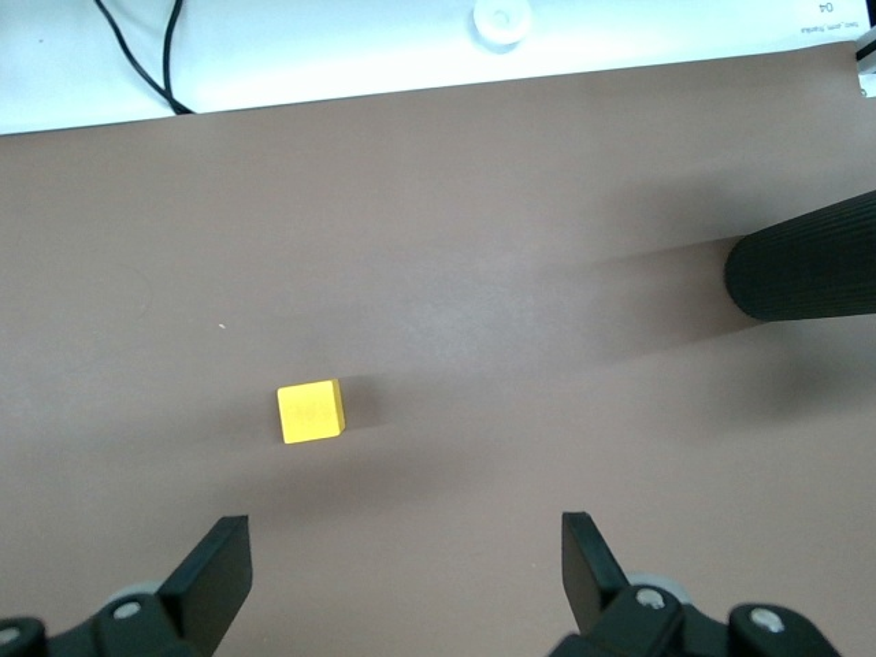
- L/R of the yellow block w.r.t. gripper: Left
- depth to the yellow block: 46.8 cm
